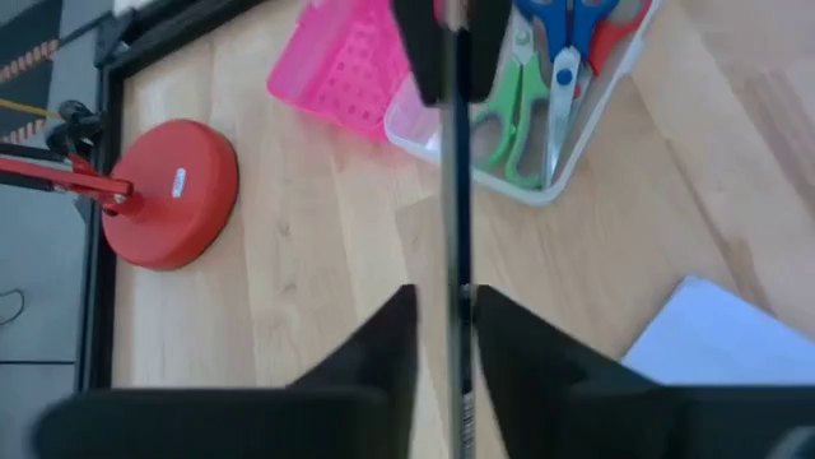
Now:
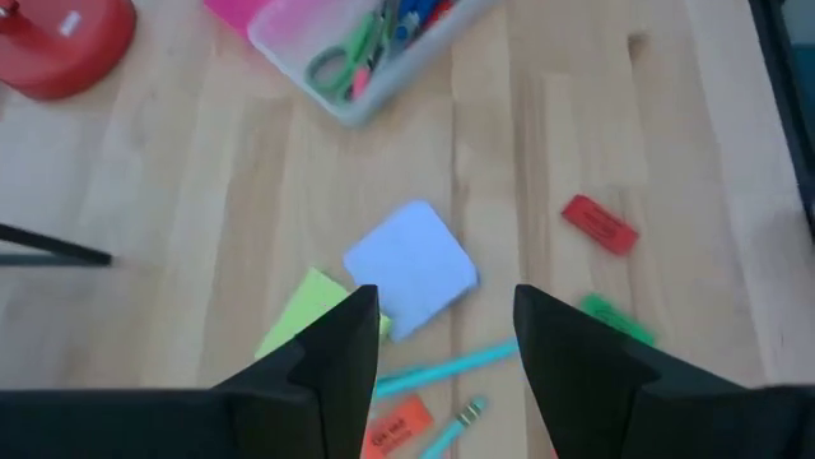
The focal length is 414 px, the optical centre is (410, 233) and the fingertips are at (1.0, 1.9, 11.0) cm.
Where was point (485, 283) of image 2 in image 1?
out of view
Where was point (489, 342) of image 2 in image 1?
out of view
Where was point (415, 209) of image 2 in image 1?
[691, 290]
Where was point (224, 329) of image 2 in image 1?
out of view
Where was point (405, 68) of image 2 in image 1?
[597, 121]
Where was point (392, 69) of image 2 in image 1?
[579, 126]
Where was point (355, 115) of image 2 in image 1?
[554, 194]
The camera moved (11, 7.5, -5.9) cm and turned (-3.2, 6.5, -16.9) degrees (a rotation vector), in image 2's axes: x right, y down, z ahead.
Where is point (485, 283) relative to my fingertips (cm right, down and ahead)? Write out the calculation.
Match in image 1: out of view, so can't triangulate
Depth by eye ≈ 28.5 cm
Right of the camera = (x - centre x) · depth / focal length = (485 - 410) · 28.5 / 414 = 5.2 cm
Down from the camera = (y - centre y) · depth / focal length = (283 - 233) · 28.5 / 414 = 3.4 cm
Offset = (right, down, depth) - fingertips = (5.2, 3.4, 28.5) - (1.0, 1.9, 11.0) = (4.2, 1.5, 17.5) cm
Is that point where the fingertips would close? no
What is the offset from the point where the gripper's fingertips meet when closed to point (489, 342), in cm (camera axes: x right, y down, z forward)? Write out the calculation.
Match in image 1: out of view, so can't triangulate
Depth by eye ≈ 27.3 cm
Right of the camera = (x - centre x) · depth / focal length = (489 - 410) · 27.3 / 414 = 5.2 cm
Down from the camera = (y - centre y) · depth / focal length = (342 - 233) · 27.3 / 414 = 7.2 cm
Offset = (right, down, depth) - fingertips = (5.2, 7.2, 27.3) - (1.0, 1.9, 11.0) = (4.2, 5.3, 16.3) cm
Is that point where the fingertips would close? no
